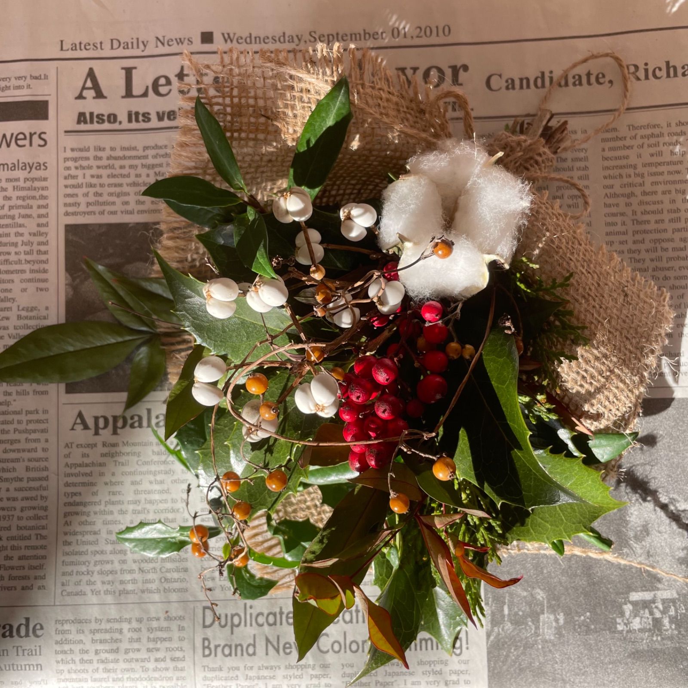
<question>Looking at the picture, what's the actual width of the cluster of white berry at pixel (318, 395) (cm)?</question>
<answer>1.8 centimetres.</answer>
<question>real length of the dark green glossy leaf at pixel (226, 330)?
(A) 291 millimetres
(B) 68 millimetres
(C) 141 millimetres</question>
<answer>B</answer>
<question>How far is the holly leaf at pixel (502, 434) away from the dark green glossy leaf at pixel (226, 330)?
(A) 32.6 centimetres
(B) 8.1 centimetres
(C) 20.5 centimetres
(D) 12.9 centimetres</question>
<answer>D</answer>
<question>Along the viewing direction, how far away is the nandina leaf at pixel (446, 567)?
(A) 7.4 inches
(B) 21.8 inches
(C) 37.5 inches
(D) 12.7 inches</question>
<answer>D</answer>
